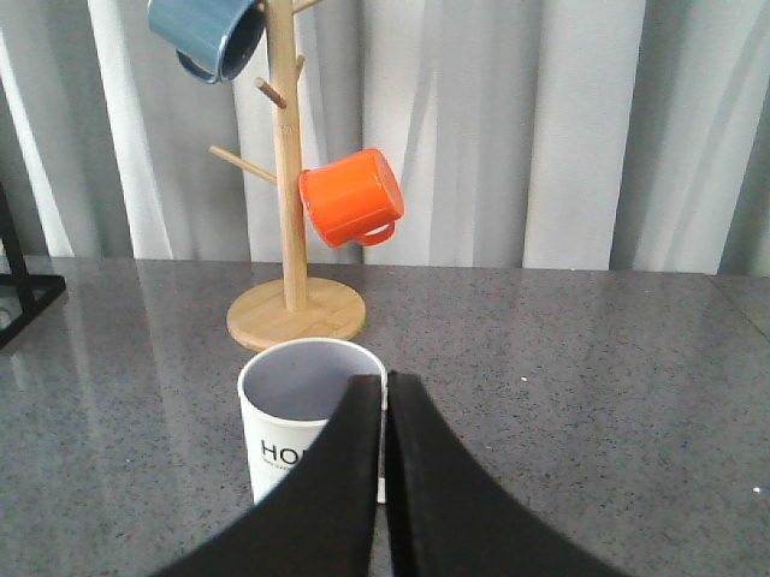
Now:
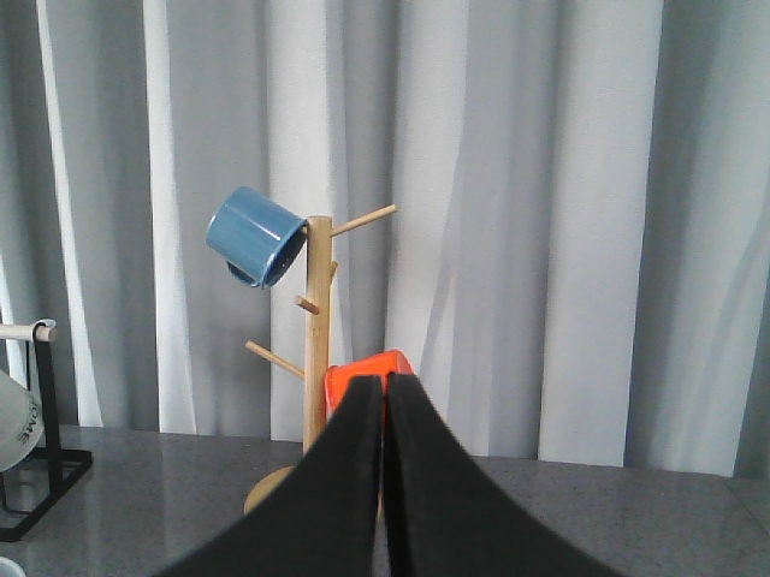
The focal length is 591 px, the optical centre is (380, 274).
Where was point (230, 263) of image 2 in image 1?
[180, 53]
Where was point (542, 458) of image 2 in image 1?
[526, 266]
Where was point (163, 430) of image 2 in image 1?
[137, 257]
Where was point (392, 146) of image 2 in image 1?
out of view
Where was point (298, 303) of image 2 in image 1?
[260, 86]
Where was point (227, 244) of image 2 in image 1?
[172, 25]
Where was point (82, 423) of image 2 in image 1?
[52, 254]
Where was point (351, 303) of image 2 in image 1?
[325, 112]
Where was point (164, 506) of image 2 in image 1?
[144, 321]
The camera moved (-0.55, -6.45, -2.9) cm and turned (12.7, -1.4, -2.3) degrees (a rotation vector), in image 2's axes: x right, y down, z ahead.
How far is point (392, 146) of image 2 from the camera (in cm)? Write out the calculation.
Match in image 1: out of view, so can't triangulate
Depth by eye ≈ 64.7 cm
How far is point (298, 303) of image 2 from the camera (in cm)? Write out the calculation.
Match in image 1: (260, 86)
Lens distortion: small
Corrected for the turn = (260, 86) rotated by (-12.7, 1.4, 2.3) degrees = (285, 219)
Shift in y = 219 - 303 = -84 px
Pixels from centre = 219 - 274 = -55 px
Depth = (focal length * move down - pixels from centre * move ahead) / shift = (591 * (-6.45) - (-55) * (-2.9)) / (-84) = (-3811.95 - 159.5) / (-84) = -3971.45 / (-84) = 47.3 cm
